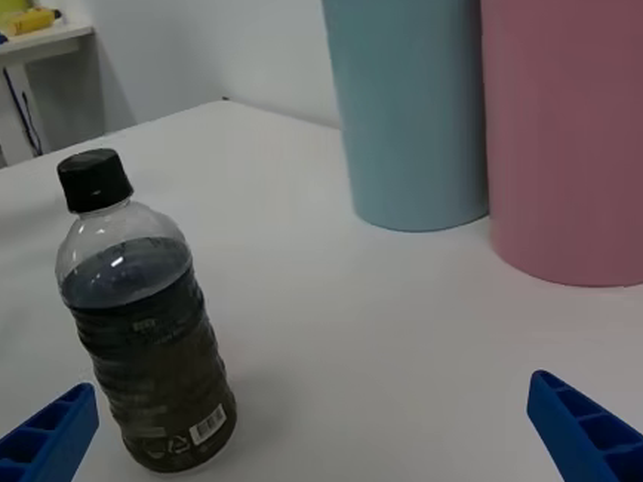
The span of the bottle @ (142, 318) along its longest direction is one hundred eighty-four millimetres.
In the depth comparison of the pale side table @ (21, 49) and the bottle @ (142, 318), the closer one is the bottle.
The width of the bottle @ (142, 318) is sixty-five millimetres.
